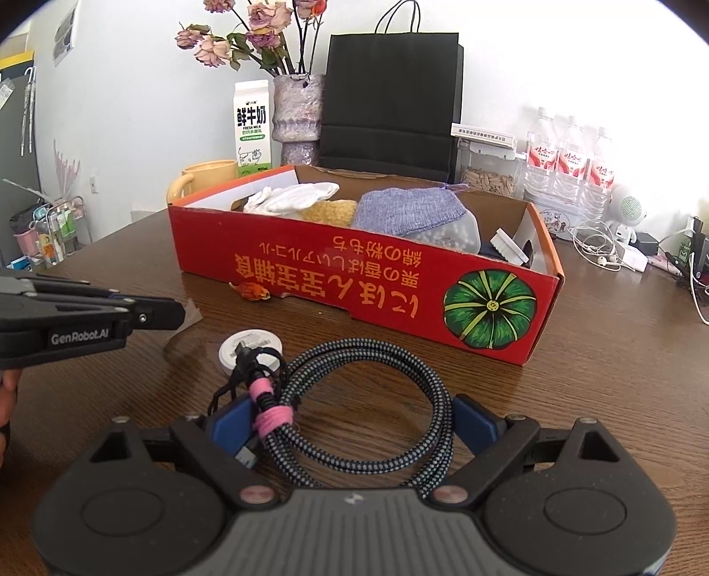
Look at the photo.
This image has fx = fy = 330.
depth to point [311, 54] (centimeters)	53
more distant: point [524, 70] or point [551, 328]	point [524, 70]
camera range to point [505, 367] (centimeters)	20
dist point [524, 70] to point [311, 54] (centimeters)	44
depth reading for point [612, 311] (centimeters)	28
